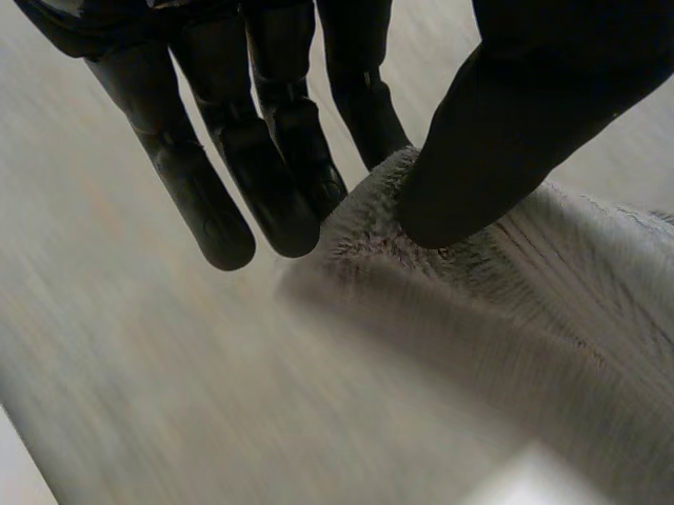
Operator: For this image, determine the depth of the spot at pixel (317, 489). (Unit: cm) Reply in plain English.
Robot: Looking through the camera, the spot at pixel (317, 489) is about 51.0 cm away.
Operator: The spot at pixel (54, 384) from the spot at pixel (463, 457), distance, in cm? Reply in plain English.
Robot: Between the spot at pixel (54, 384) and the spot at pixel (463, 457), the distance is 53.0 cm.
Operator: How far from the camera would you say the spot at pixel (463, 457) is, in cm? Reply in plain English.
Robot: The spot at pixel (463, 457) appears at a camera distance of 52.4 cm.
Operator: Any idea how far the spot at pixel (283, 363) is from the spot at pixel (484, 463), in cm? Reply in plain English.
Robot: The Euclidean distance from the spot at pixel (283, 363) to the spot at pixel (484, 463) measures 28.7 cm.
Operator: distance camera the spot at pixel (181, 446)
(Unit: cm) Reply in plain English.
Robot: The picture puts the spot at pixel (181, 446) at a depth of 51.4 cm.
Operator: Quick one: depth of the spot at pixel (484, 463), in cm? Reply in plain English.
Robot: From the lens, the spot at pixel (484, 463) is about 52.3 cm away.
